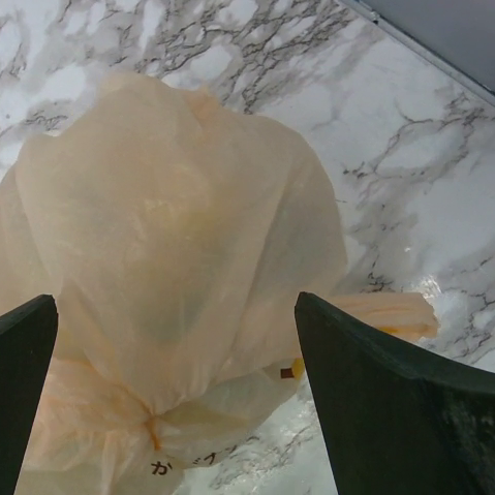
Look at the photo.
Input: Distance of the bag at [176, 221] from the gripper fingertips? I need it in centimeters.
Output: 3.2 cm
